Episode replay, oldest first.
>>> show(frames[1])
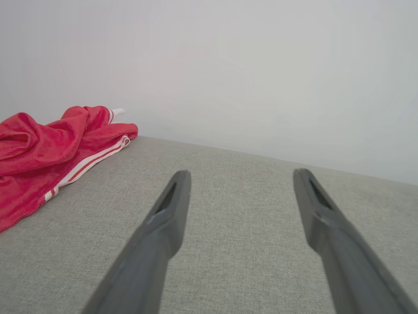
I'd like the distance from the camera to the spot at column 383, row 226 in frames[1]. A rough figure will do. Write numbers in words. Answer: thirty-two centimetres
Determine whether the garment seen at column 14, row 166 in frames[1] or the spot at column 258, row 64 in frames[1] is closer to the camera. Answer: the garment seen at column 14, row 166 in frames[1]
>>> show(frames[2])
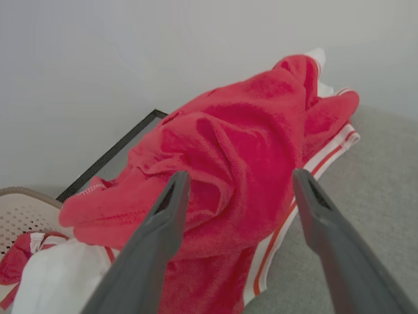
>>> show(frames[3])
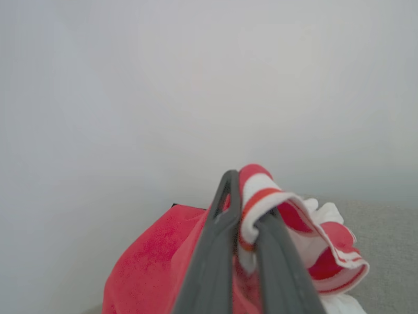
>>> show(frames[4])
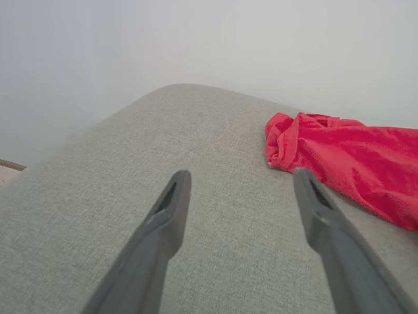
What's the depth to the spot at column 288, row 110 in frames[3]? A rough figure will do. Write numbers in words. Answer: forty centimetres
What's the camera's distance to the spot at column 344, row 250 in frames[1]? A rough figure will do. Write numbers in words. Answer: six centimetres
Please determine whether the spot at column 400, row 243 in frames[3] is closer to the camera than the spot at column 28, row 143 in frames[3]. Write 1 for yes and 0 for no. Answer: 1
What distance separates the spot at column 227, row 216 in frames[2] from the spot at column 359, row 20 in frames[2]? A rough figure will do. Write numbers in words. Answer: thirty-one centimetres
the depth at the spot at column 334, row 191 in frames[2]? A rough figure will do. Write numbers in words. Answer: twenty-two centimetres
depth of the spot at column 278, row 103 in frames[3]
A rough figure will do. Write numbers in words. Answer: forty centimetres
